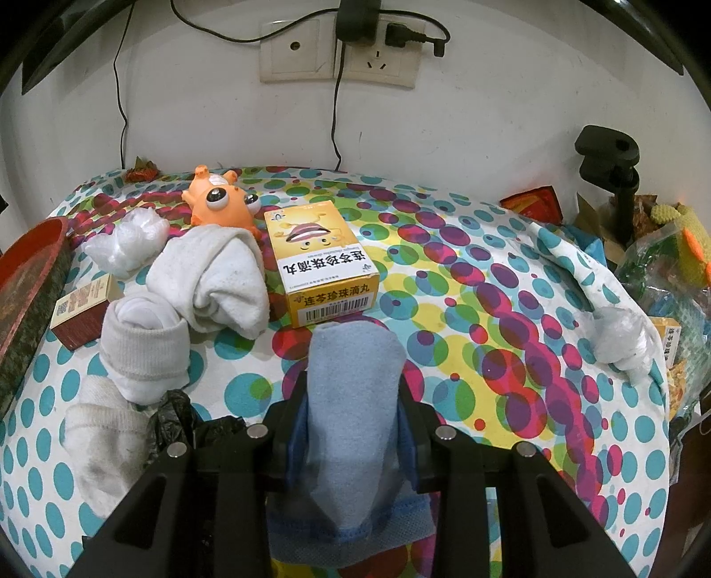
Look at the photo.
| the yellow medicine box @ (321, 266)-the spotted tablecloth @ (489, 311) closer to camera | the yellow medicine box |
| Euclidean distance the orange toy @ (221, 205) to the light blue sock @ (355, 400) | 16 cm |
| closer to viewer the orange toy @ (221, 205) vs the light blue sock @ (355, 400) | the light blue sock |
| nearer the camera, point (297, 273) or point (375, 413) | point (375, 413) |
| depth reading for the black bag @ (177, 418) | 8 cm |
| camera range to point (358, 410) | 9 cm |
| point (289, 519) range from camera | 8 cm |
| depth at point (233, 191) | 18 cm |
